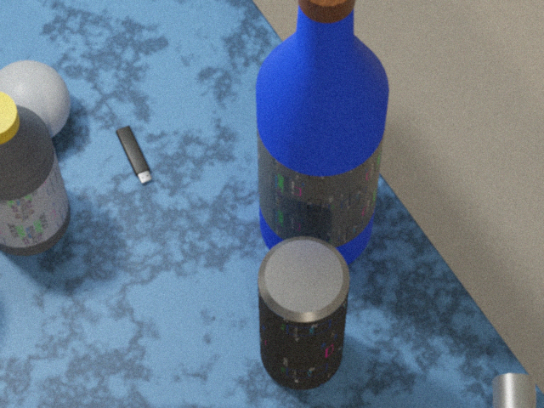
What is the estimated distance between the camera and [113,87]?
1.159 meters

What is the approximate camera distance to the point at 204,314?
1.090 meters

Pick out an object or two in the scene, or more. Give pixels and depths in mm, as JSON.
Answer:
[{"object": "can", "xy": [303, 312], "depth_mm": 947}, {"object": "plug", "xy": [133, 154], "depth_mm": 1132}]

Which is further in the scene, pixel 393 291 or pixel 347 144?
pixel 393 291

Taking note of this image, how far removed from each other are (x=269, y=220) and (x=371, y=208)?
65 mm

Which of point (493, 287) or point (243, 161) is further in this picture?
point (493, 287)

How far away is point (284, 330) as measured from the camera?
96.8 cm

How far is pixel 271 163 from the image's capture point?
980mm

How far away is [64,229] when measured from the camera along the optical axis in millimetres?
1108

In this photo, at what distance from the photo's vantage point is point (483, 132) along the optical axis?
183.0cm

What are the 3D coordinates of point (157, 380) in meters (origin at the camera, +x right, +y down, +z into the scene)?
(-0.074, 0.113, 1.071)

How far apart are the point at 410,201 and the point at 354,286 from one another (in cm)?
70.8

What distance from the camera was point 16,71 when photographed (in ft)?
3.616

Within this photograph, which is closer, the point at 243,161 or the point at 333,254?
the point at 333,254

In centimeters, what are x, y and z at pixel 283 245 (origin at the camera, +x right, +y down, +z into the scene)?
(0.7, 2.4, 96.4)

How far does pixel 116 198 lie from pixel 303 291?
0.219 metres

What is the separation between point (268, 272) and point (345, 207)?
82 millimetres

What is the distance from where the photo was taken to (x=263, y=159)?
991 mm
